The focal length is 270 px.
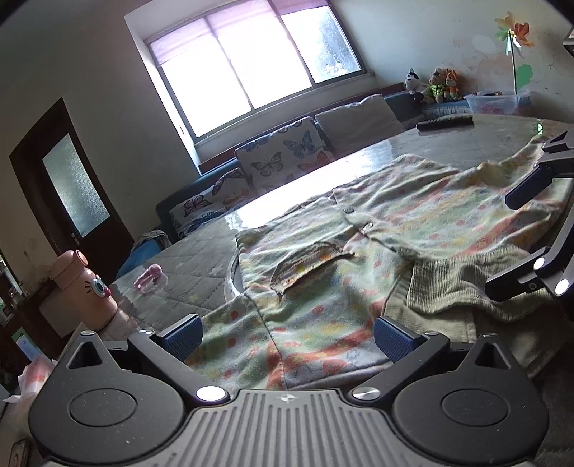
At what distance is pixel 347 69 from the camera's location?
93.44 inches

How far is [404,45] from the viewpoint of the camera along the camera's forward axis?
1.63 metres

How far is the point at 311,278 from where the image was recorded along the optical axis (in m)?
0.23

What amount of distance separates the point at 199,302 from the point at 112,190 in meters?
2.02

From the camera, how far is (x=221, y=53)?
2085mm

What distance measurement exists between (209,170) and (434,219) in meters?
2.05

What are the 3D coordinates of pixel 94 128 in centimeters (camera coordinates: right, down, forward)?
(-154.4, -98.0, 152.0)

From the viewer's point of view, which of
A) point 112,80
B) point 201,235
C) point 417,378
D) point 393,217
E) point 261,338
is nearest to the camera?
point 417,378

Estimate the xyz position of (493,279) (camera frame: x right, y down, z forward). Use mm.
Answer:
(118, 16, 121)

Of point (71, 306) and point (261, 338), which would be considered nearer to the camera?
point (261, 338)

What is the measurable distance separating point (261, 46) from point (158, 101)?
1.32 meters

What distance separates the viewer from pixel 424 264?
0.18 m

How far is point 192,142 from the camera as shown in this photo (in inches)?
89.12

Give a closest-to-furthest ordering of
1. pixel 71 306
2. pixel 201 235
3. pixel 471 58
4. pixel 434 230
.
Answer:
1. pixel 434 230
2. pixel 71 306
3. pixel 201 235
4. pixel 471 58

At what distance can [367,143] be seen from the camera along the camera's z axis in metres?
1.71

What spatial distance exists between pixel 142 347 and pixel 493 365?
12.7cm

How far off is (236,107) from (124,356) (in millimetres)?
2770

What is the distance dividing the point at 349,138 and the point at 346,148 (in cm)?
7.6

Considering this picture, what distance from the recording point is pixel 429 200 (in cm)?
27.7

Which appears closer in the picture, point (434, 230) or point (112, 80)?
point (434, 230)

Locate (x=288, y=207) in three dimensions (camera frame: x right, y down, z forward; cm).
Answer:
(-0.2, -7.9, 46.4)

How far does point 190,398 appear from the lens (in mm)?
60

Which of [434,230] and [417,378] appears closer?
[417,378]
